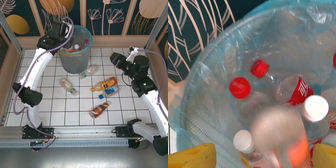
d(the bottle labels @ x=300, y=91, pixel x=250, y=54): 111 mm.
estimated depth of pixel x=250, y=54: 282 mm.
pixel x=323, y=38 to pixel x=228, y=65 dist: 146 mm.
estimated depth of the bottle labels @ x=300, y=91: 307 mm.
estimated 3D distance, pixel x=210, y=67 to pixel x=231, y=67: 37 mm.
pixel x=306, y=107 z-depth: 217 mm.
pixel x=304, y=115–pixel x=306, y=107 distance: 12 mm.
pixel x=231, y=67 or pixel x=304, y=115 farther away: Pixel x=231, y=67.
